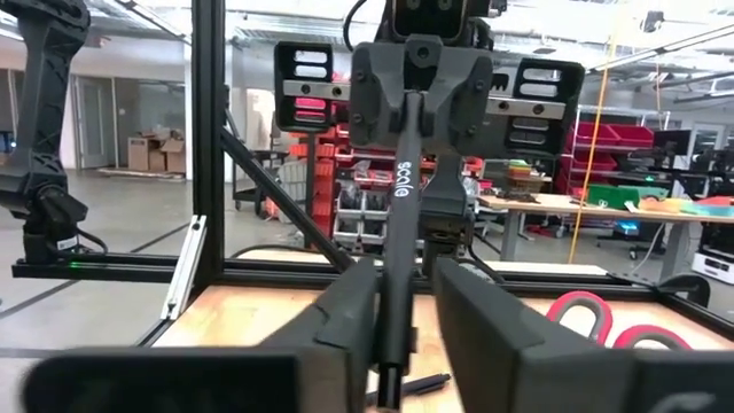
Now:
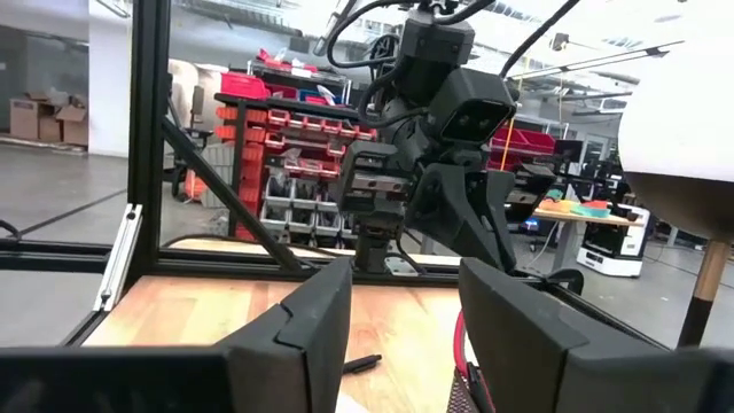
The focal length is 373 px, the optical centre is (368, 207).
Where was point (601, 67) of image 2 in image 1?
[709, 42]
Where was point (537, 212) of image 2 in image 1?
[636, 213]
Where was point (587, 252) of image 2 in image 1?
[706, 259]
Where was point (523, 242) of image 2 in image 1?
[620, 249]
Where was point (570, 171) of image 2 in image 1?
[676, 165]
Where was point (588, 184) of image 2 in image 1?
[702, 179]
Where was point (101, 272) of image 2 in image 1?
[169, 281]
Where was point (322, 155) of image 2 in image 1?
[391, 166]
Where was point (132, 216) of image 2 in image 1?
[197, 227]
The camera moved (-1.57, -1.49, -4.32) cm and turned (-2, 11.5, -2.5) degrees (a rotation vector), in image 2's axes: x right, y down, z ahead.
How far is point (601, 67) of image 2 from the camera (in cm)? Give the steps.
In image 1: (709, 42)
Lens distortion: small
With the camera's turn undone = (709, 42) rotated by (2, -11.5, 2.5) degrees = (601, 63)
Shift in y = 63 - 67 = -4 px, too small to triangulate
Estimated depth: about 459.8 cm
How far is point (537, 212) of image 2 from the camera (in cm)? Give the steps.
In image 1: (636, 213)
Lens distortion: small
With the camera's turn undone = (636, 213) rotated by (2, -11.5, 2.5) degrees = (535, 209)
Shift in y = 209 - 212 = -3 px, too small to triangulate
Estimated depth: about 240.8 cm
